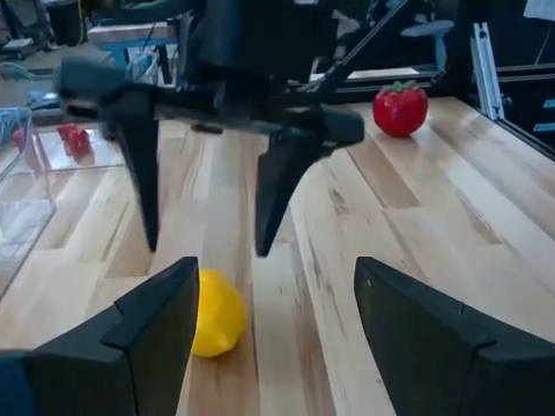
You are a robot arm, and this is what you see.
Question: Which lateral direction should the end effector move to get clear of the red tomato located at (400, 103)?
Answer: Left

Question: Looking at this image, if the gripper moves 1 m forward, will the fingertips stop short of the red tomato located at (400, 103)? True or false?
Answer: False

